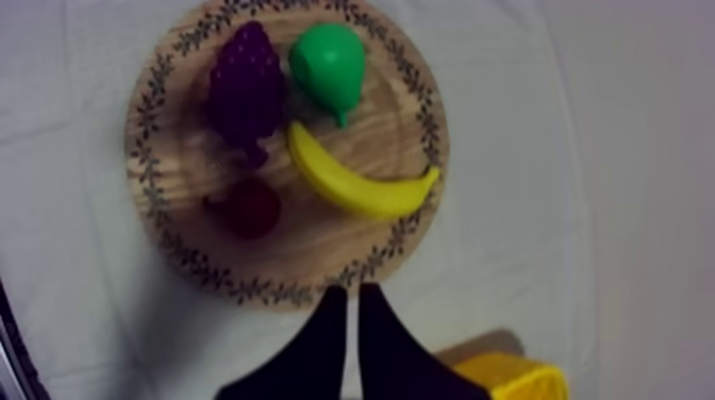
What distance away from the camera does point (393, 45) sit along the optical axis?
0.39 metres

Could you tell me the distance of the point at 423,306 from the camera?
425 mm

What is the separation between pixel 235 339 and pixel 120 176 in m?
0.18

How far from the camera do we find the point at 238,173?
13.84 inches

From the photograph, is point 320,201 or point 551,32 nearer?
point 320,201

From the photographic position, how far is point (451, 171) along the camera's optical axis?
43.1 cm

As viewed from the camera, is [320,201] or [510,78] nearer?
[320,201]

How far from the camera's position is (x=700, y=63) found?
0.33 meters

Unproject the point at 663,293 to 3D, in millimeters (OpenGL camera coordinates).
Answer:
(392, -122, -440)

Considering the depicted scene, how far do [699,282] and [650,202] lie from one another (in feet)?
0.42

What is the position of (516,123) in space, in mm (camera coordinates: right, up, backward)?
(174, 92, -463)

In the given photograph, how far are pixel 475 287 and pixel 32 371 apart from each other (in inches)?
18.88

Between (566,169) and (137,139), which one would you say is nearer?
(137,139)

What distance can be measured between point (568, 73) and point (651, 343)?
1.295 ft

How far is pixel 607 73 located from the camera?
1.440 feet

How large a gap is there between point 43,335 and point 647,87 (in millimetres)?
697

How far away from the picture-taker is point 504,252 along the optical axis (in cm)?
46.2

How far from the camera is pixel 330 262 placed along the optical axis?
37.7 centimetres

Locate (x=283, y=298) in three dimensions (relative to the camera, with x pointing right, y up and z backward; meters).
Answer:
(-0.077, -0.087, -0.359)

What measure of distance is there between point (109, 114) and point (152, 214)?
99mm

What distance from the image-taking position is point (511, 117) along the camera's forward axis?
460mm
